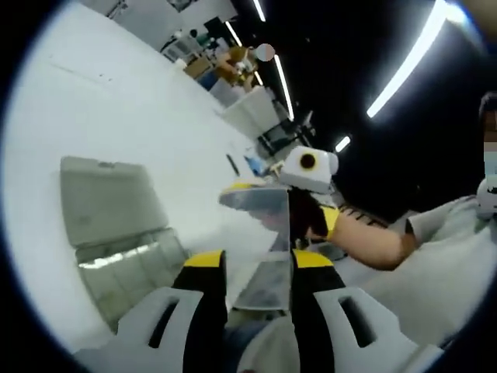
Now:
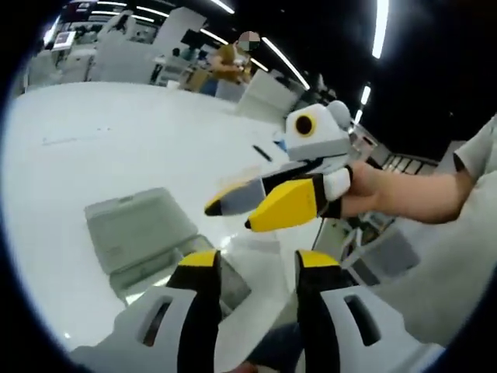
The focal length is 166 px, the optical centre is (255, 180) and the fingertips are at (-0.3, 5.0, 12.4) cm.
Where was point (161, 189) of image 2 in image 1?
[141, 168]
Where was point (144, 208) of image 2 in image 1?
[120, 181]
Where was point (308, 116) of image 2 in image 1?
[314, 157]
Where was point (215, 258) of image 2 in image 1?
[221, 259]
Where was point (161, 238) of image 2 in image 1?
[131, 221]
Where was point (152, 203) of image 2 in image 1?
[129, 179]
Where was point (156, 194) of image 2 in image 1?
[135, 171]
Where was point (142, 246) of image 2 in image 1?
[110, 223]
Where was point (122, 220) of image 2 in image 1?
[96, 186]
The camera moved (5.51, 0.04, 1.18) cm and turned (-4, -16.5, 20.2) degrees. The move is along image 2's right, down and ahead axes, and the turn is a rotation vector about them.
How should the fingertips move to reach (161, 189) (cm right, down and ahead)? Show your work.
Match in image 1: (141, 168)
Lens distortion: too large to triangulate
Estimated depth: about 27.2 cm
Right of the camera: about -17.4 cm
Down from the camera: about 1.8 cm
From the fingertips = (right, down, depth) - fingertips = (-17.4, 1.8, 27.2) - (-0.3, 5.0, 12.4) = (-17.1, -3.2, 14.8) cm
Would closing now pinch that exact spot? no
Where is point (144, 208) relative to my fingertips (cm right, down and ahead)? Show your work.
Match in image 1: (120, 181)
Lens distortion: too large to triangulate
Estimated depth: about 23.6 cm
Right of the camera: about -19.3 cm
Down from the camera: about 4.9 cm
From the fingertips = (right, down, depth) - fingertips = (-19.3, 4.9, 23.6) - (-0.3, 5.0, 12.4) = (-19.0, -0.1, 11.2) cm
Would closing now pinch that exact spot? no
